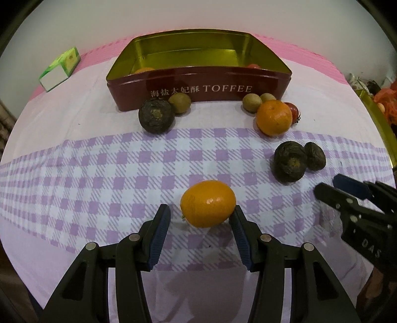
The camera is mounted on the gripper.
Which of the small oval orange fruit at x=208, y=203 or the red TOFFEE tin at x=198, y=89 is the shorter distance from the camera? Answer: The small oval orange fruit is the nearer one.
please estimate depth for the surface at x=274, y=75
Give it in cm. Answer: Estimated at 14.2 cm.
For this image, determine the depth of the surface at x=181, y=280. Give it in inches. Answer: 4.0 in or so.
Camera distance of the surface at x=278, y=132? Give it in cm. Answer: Around 14.1 cm.
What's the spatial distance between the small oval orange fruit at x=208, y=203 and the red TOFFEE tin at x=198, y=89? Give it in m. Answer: It comes to 0.130 m.
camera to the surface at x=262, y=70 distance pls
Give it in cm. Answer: 13.7 cm, roughly.
